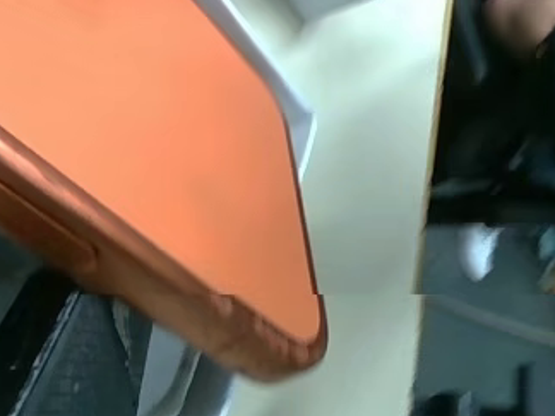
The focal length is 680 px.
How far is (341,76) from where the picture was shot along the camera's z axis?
9.14 inches

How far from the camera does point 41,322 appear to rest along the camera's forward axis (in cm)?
6.7

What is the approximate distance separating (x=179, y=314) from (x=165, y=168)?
0.075ft

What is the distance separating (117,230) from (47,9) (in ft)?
0.127

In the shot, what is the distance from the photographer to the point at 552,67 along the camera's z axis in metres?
0.828

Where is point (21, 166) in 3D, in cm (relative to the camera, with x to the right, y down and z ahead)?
(-2.5, -0.4, 6.6)

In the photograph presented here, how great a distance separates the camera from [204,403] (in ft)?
0.436

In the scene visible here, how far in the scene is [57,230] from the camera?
70mm

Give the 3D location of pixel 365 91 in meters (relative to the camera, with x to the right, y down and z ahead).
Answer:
(0.032, -0.042, 0.240)

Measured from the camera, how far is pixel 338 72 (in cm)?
23.1

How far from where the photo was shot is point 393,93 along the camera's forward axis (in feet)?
0.839

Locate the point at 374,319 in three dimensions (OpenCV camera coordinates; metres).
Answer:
(0.029, 0.033, 0.199)

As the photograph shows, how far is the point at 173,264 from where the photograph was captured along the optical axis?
78 millimetres

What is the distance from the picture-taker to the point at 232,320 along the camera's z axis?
0.083 meters
